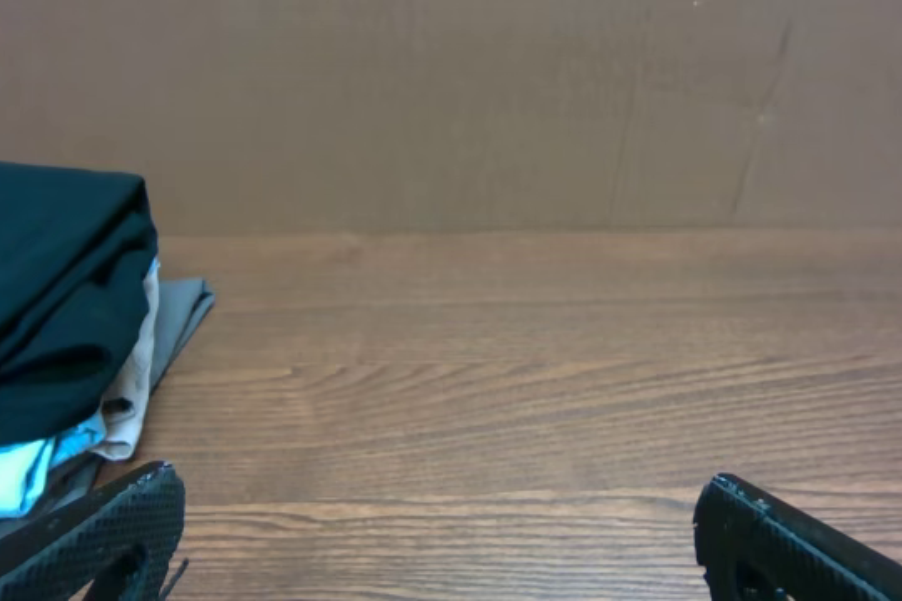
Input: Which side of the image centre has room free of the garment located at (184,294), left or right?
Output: Right.
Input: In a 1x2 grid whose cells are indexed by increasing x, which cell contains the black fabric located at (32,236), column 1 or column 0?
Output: Column 0.
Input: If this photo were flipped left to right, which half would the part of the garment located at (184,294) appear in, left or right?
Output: Right.
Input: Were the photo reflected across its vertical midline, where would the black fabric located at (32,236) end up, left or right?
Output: Right.
